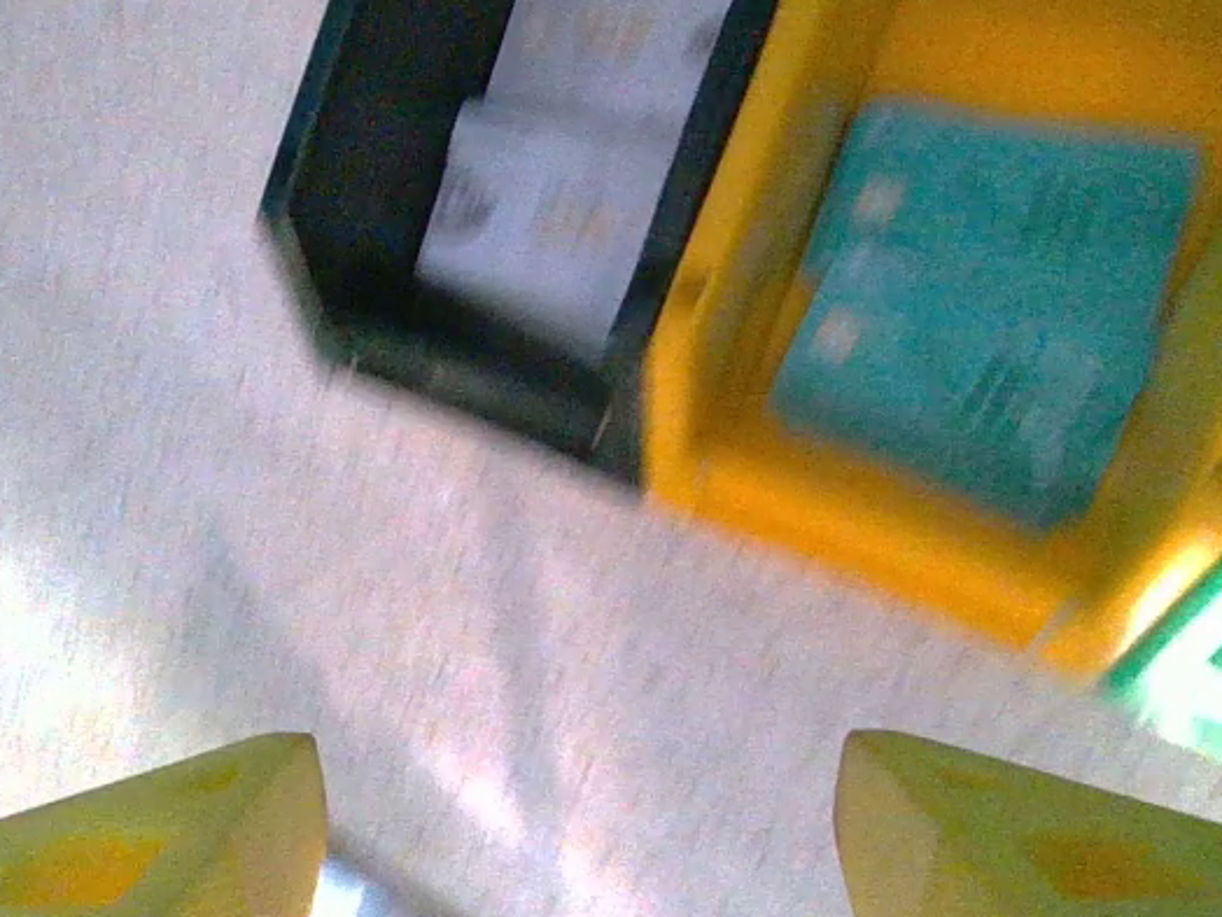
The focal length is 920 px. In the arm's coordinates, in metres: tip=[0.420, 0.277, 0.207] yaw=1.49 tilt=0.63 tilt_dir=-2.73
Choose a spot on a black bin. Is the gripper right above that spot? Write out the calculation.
Black bin: pixel (355, 127)
Where the gripper would land: (787, 603)
Offset right in the picture ≈ -0.111 m
Offset up in the picture ≈ 0.141 m
Picture right, in the arm's axes = (cos(yaw), sin(yaw)) = (cos(1.49), sin(1.49)) = (0.081, 0.997)
Picture up, in the arm's axes = (-sin(yaw), cos(yaw)) = (-0.997, 0.081)
Move = offset right · picture right + offset up · picture up = -0.111 · (0.081, 0.997) + 0.141 · (-0.997, 0.081) = (-0.150, -0.099) m
Goal = tip + move = (0.420, 0.277) + (-0.150, -0.099) = (0.270, 0.178) m
Length of the move = √((-0.150)² + (-0.099)²) = 0.180 m
Lined up (within 0.02 m)? 0.180 ≥ 0.02, so no
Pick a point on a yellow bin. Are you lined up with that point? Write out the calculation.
Yellow bin: pixel (796, 451)
Where the gripper would land: (787, 603)
Offset right in the picture ≈ 0.006 m
Offset up in the picture ≈ 0.045 m
Picture right, in the arm's axes = (cos(yaw), sin(yaw)) = (cos(1.49), sin(1.49)) = (0.081, 0.997)
Picture up, in the arm's axes = (-sin(yaw), cos(yaw)) = (-0.997, 0.081)
Move = offset right · picture right + offset up · picture up = 0.006 · (0.081, 0.997) + 0.045 · (-0.997, 0.081) = (-0.044, 0.010) m
Goal = tip + move = (0.420, 0.277) + (-0.044, 0.010) = (0.376, 0.287) m
Length of the move = √((-0.044)² + 0.010²) = 0.045 m
Lined up (within 0.02 m)? 0.045 ≥ 0.02, so no
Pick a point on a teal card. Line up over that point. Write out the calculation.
Teal card: pixel (996, 323)
Where the gripper would land: (787, 603)
Offset right in the picture ≈ 0.060 m
Offset up in the picture ≈ 0.078 m
Picture right, in the arm's axes = (cos(yaw), sin(yaw)) = (cos(1.49), sin(1.49)) = (0.081, 0.997)
Picture up, in the arm's axes = (-sin(yaw), cos(yaw)) = (-0.997, 0.081)
Move = offset right · picture right + offset up · picture up = 0.060 · (0.081, 0.997) + 0.078 · (-0.997, 0.081) = (-0.073, 0.066) m
Goal = tip + move = (0.420, 0.277) + (-0.073, 0.066) = (0.347, 0.343) m
Length of the move = √((-0.073)² + 0.066²) = 0.098 m
Lined up before moving (within 0.02 m)? 0.098 ≥ 0.02, so no
